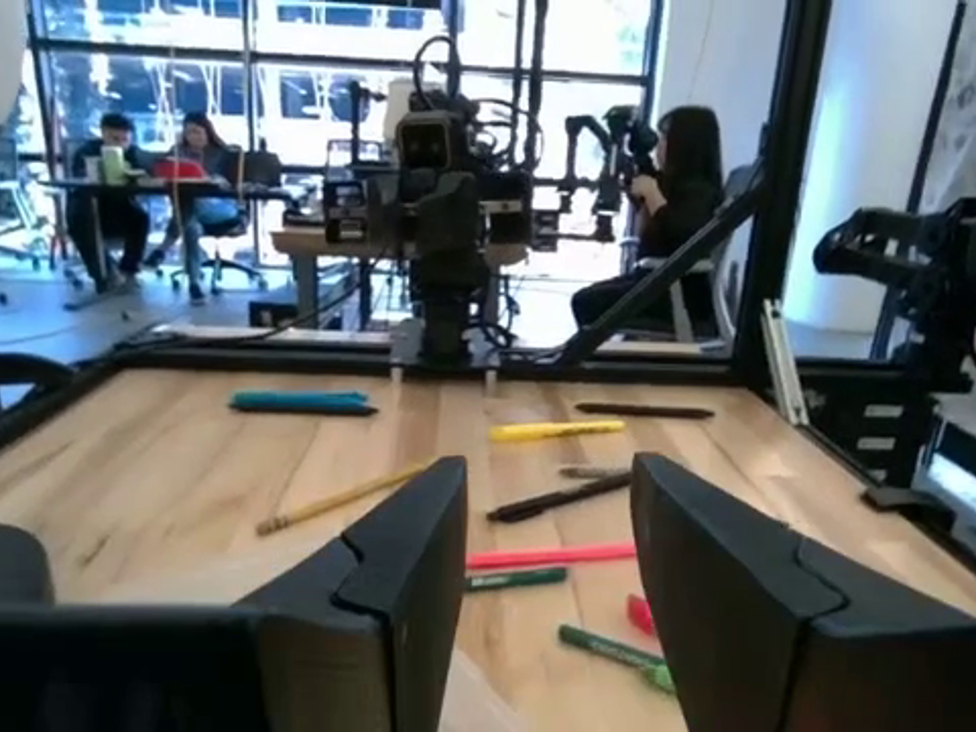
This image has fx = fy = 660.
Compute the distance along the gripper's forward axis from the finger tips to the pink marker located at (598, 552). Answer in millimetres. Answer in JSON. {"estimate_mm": 276}
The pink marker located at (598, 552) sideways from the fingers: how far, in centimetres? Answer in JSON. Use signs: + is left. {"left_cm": -6.0}
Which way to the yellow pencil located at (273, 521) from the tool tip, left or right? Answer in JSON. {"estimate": "left"}
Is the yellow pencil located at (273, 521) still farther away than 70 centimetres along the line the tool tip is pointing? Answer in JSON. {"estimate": false}
